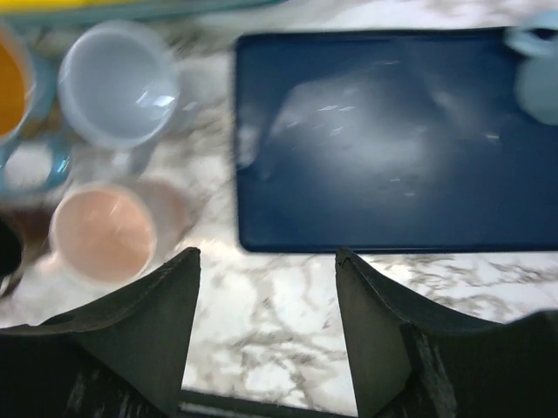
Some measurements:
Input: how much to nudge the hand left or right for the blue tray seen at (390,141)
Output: Close to 0.116 m right.
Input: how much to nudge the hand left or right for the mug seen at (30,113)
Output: Close to 0.169 m left.
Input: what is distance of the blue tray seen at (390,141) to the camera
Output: Around 0.340 m.
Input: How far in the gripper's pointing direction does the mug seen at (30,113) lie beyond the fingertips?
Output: 0.126 m forward.
